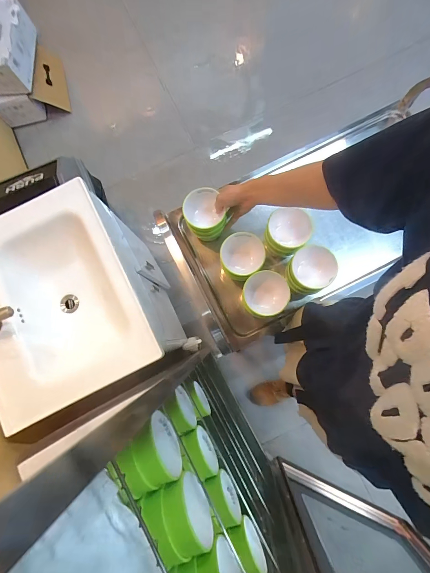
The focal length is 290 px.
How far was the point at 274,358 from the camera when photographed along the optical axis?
1.523 metres

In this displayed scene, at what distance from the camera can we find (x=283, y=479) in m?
1.212

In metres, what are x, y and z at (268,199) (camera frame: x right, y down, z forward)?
(0.116, -0.188, 0.635)

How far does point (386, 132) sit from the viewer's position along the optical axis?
13.63 inches

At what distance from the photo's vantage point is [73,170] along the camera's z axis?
1.111m

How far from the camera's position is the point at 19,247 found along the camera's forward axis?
910 millimetres

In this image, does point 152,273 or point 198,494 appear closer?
point 198,494

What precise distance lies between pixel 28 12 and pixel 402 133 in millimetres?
1897

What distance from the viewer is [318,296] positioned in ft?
2.723

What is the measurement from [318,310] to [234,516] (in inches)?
20.00

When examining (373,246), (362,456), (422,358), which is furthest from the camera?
(373,246)

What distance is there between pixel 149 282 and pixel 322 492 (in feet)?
3.736

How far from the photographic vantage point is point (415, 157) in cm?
30.0

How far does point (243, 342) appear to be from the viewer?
830mm

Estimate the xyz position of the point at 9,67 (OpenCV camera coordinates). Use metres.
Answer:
(-0.941, -1.007, 1.345)

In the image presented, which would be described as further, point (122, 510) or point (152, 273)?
point (152, 273)

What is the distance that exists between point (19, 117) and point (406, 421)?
2.081 m

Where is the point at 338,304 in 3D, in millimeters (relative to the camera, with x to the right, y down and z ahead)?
(261, 39, 623)

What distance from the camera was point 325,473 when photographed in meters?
1.398

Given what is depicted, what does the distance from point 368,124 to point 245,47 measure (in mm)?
1212

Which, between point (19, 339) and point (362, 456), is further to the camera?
point (19, 339)

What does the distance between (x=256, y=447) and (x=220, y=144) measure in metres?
1.759

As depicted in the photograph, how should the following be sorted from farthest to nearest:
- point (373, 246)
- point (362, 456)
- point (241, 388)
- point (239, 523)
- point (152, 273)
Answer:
point (241, 388) → point (152, 273) → point (373, 246) → point (239, 523) → point (362, 456)
